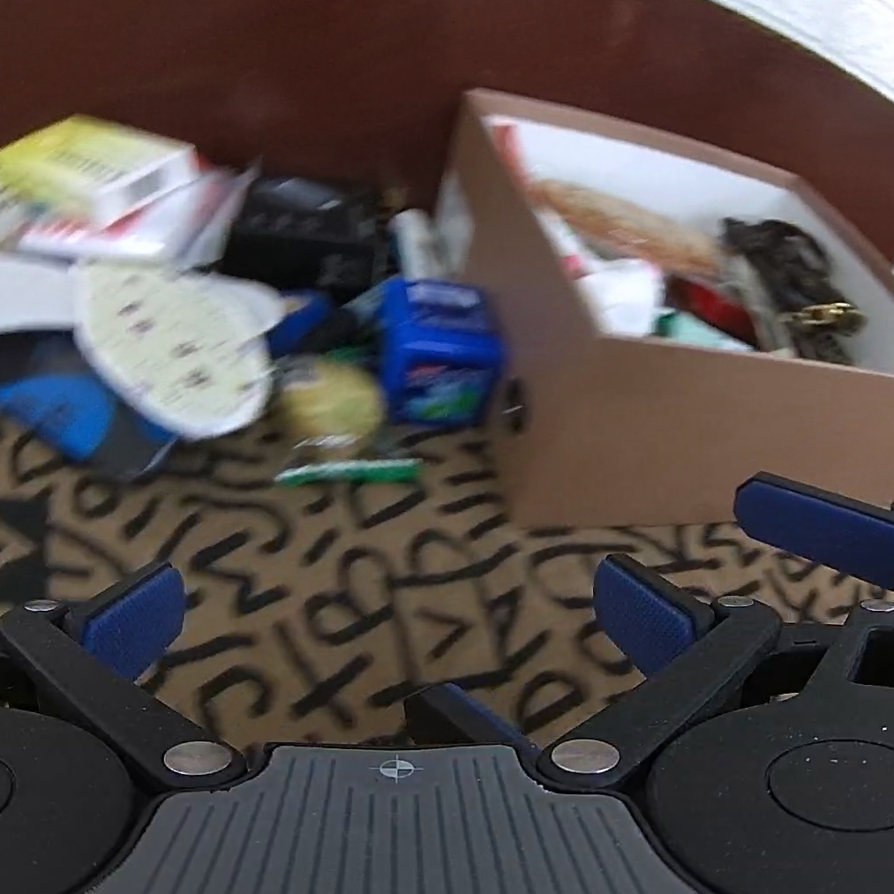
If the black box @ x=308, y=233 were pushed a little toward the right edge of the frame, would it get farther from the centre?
no
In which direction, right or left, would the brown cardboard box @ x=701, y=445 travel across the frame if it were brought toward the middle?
left
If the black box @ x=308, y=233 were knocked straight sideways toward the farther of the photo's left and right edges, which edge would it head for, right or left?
right
